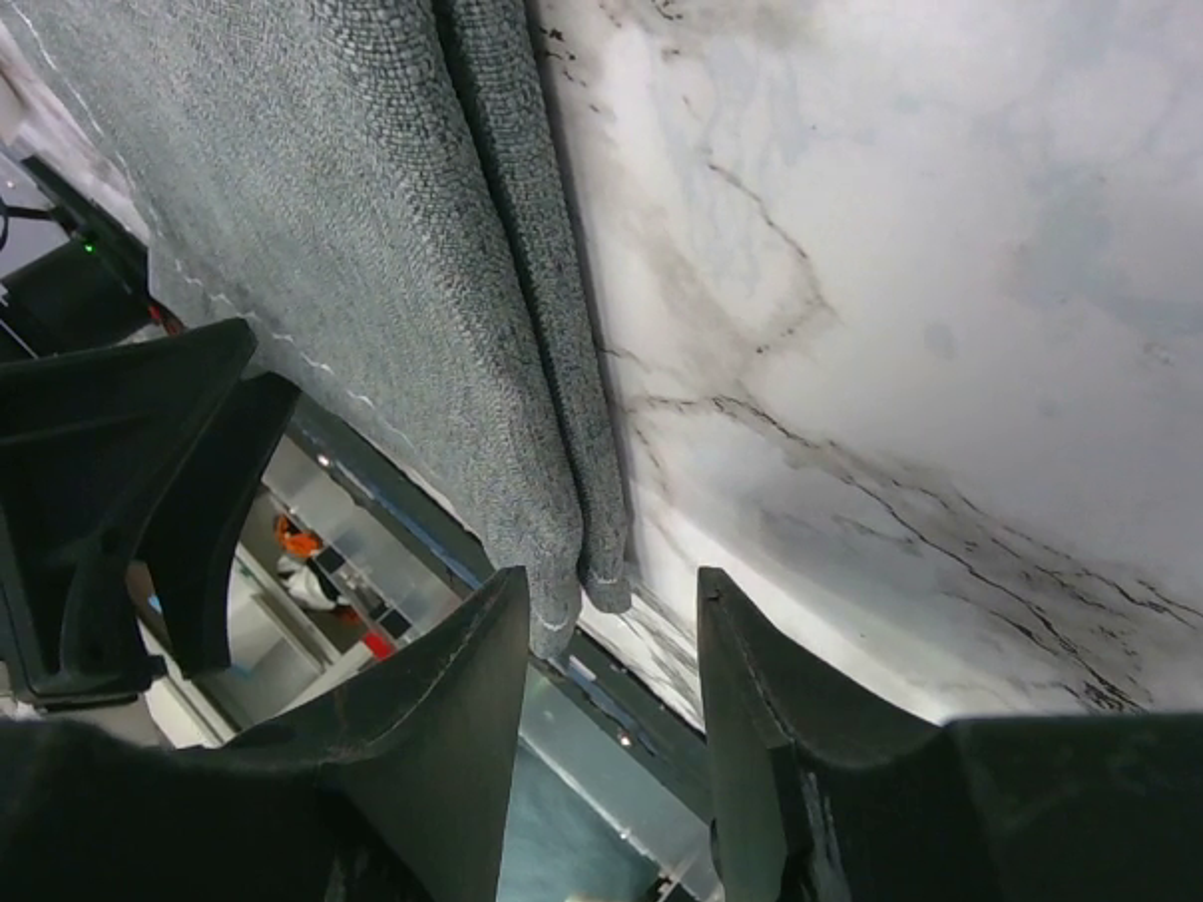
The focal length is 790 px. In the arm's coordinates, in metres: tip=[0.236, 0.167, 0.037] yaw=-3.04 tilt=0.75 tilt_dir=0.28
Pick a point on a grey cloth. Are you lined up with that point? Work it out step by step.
Grey cloth: at (339, 164)
Where the gripper would land if lowered vertically: (698, 499)
Error right in the image ~ -0.091 m
Error up in the image ~ 0.039 m
Image right, in the arm's axes = (cos(yaw), sin(yaw)) = (cos(-3.04), sin(-3.04)) = (-0.995, -0.101)
Image up, in the arm's axes = (-sin(yaw), cos(yaw)) = (0.101, -0.995)
Move = error right * image right + error up * image up = -0.091 * (-0.995, -0.101) + 0.039 * (0.101, -0.995) = (0.094, -0.030) m
New position = tip + move = (0.236, 0.167) + (0.094, -0.030) = (0.330, 0.137) m
Length of the move = sqrt(0.094**2 + (-0.030)**2) = 0.099 m
Lined up (within 0.02 m)? 0.099 >= 0.02, so no
